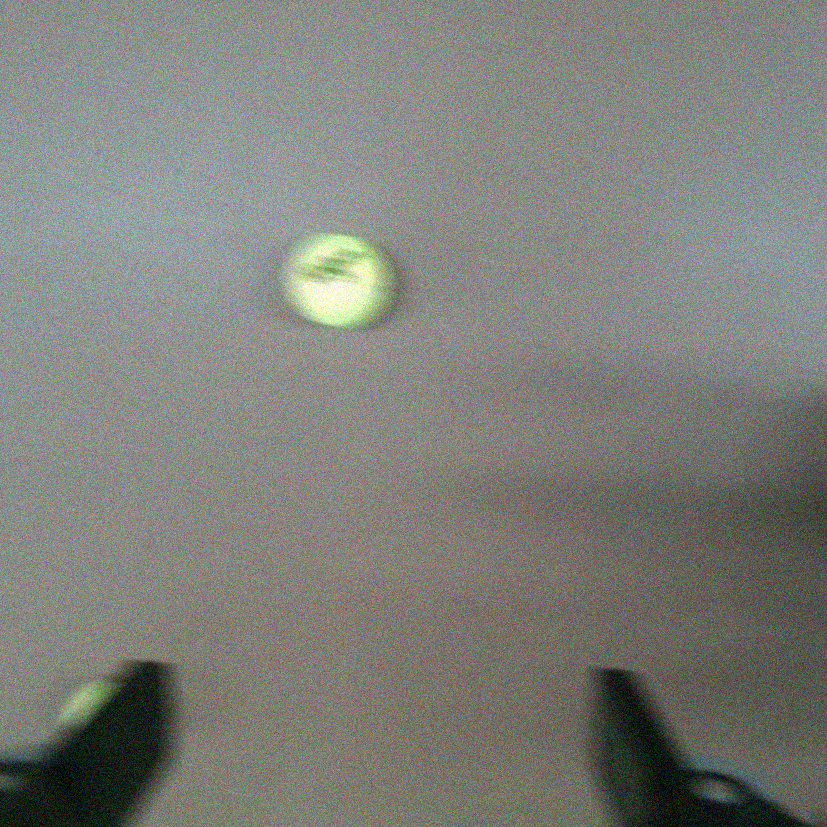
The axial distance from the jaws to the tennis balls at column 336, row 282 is 36 cm.
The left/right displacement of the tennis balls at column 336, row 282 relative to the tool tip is 6 cm left.
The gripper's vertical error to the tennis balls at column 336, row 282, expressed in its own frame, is 14 cm up.
